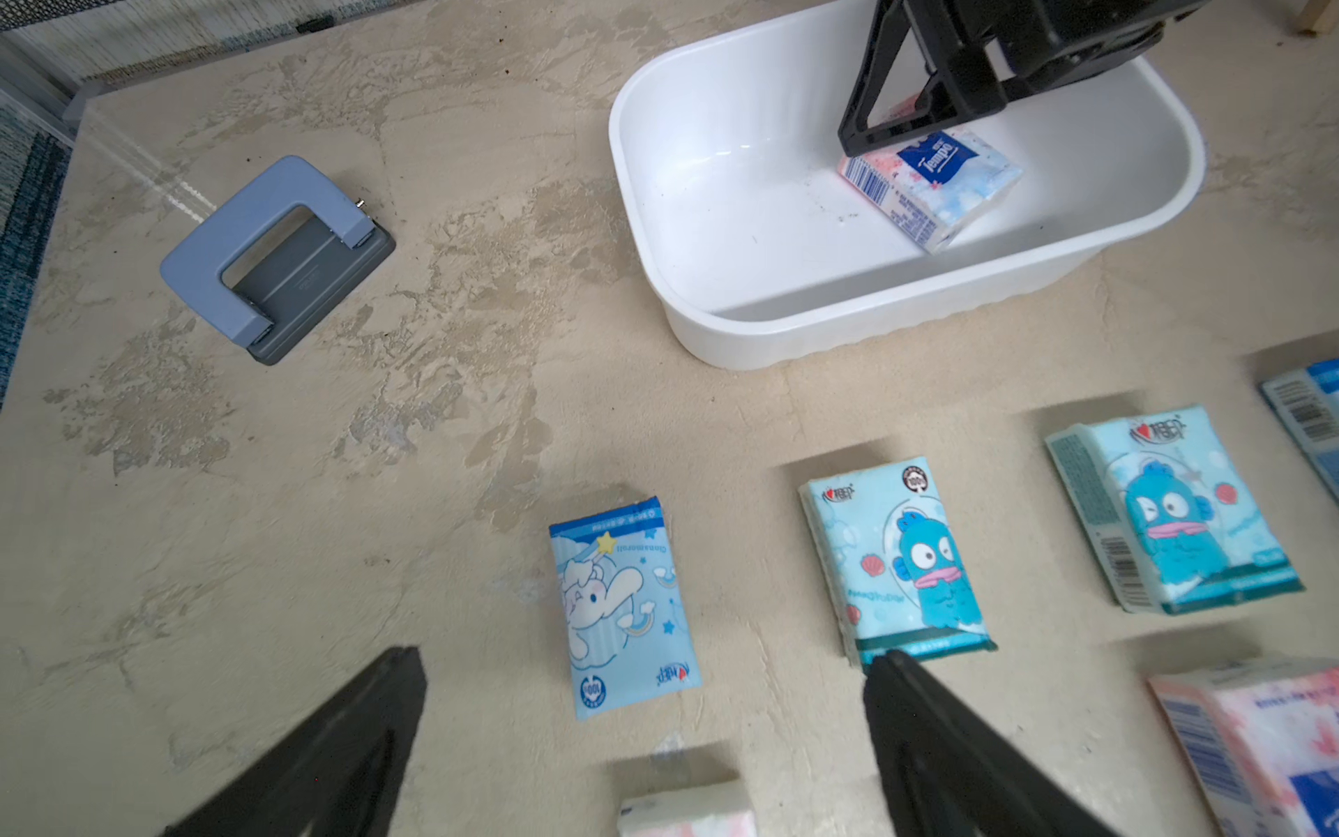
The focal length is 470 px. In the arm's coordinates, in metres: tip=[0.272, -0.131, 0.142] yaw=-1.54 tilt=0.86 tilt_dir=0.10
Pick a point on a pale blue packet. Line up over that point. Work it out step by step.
Pale blue packet: pixel (630, 640)
Going straight down, the gripper lands at: (668, 641)
Error right in the image ≈ -0.015 m
Error up in the image ≈ -0.001 m
Image right, in the arm's axes = (cos(yaw), sin(yaw)) = (cos(-1.54), sin(-1.54)) = (0.031, -1.000)
Image up, in the arm's axes = (-sin(yaw), cos(yaw)) = (1.000, 0.031)
Move = error right × image right + error up × image up = -0.015 × (0.031, -1.000) + (-0.001) × (1.000, 0.031) = (-0.001, 0.015) m
Goal = tip + move = (0.272, -0.131) + (-0.001, 0.015) = (0.271, -0.116) m
Distance to move = √((-0.001)² + 0.015²) = 0.015 m
Already lined up (within 0.02 m)? 0.015 < 0.02, so yes
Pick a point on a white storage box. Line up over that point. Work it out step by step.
White storage box: pixel (783, 271)
Going straight down, the gripper lands at: (668, 641)
Error right in the image ≈ 0.066 m
Error up in the image ≈ 0.174 m
Image right, in the arm's axes = (cos(yaw), sin(yaw)) = (cos(-1.54), sin(-1.54)) = (0.031, -1.000)
Image up, in the arm's axes = (-sin(yaw), cos(yaw)) = (1.000, 0.031)
Move = error right × image right + error up × image up = 0.066 × (0.031, -1.000) + 0.174 × (1.000, 0.031) = (0.176, -0.061) m
Goal = tip + move = (0.272, -0.131) + (0.176, -0.061) = (0.448, -0.192) m
Distance to move = √(0.176² + (-0.061)²) = 0.186 m
Already lined up (within 0.02 m)? 0.186 ≥ 0.02, so no
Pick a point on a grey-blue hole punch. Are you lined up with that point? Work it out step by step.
Grey-blue hole punch: pixel (262, 312)
Going straight down, the gripper lands at: (668, 641)
Error right in the image ≈ -0.236 m
Error up in the image ≈ 0.162 m
Image right, in the arm's axes = (cos(yaw), sin(yaw)) = (cos(-1.54), sin(-1.54)) = (0.031, -1.000)
Image up, in the arm's axes = (-sin(yaw), cos(yaw)) = (1.000, 0.031)
Move = error right × image right + error up × image up = -0.236 × (0.031, -1.000) + 0.162 × (1.000, 0.031) = (0.155, 0.241) m
Goal = tip + move = (0.272, -0.131) + (0.155, 0.241) = (0.427, 0.110) m
Distance to move = √(0.155² + 0.241²) = 0.287 m
Lined up (within 0.02 m)? 0.287 ≥ 0.02, so no
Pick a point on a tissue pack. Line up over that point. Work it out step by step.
Tissue pack: pixel (904, 600)
Going straight down, the gripper lands at: (668, 641)
Error right in the image ≈ 0.092 m
Error up in the image ≈ 0.013 m
Image right, in the arm's axes = (cos(yaw), sin(yaw)) = (cos(-1.54), sin(-1.54)) = (0.031, -1.000)
Image up, in the arm's axes = (-sin(yaw), cos(yaw)) = (1.000, 0.031)
Move = error right × image right + error up × image up = 0.092 × (0.031, -1.000) + 0.013 × (1.000, 0.031) = (0.016, -0.092) m
Goal = tip + move = (0.272, -0.131) + (0.016, -0.092) = (0.288, -0.223) m
Distance to move = √(0.016² + (-0.092)²) = 0.093 m
Already lined up (within 0.02 m)? 0.093 ≥ 0.02, so no
